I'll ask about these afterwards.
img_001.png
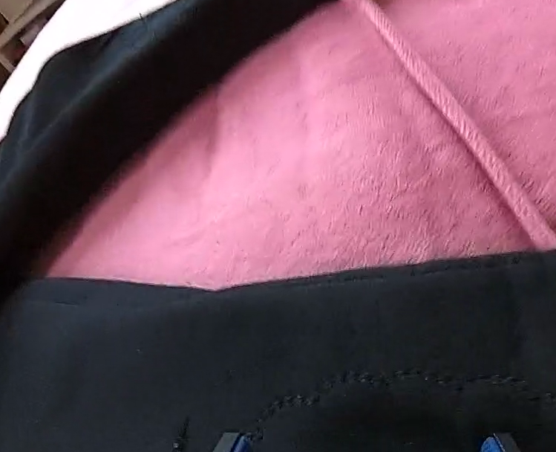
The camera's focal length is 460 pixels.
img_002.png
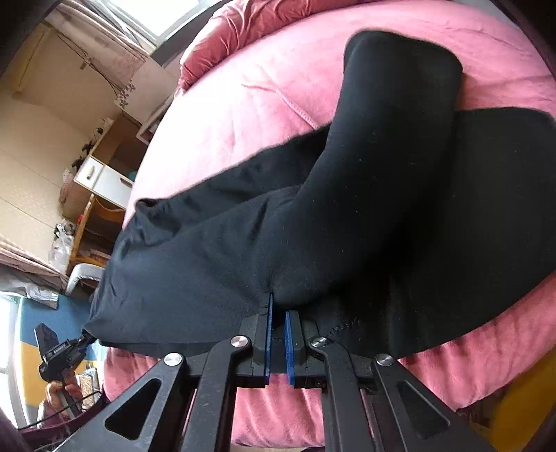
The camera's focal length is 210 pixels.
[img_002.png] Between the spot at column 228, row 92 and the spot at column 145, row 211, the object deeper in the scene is the spot at column 228, row 92.
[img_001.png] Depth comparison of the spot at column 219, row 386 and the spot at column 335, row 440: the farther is the spot at column 219, row 386.
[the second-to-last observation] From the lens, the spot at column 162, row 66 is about twenty-five centimetres away.
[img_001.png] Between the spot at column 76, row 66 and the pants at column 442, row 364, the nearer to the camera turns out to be the pants at column 442, row 364.
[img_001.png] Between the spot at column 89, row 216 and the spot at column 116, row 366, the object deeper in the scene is the spot at column 89, row 216.
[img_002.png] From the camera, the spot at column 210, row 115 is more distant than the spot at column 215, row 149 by nine centimetres.
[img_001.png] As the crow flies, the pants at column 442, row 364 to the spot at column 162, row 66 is twenty-two centimetres.
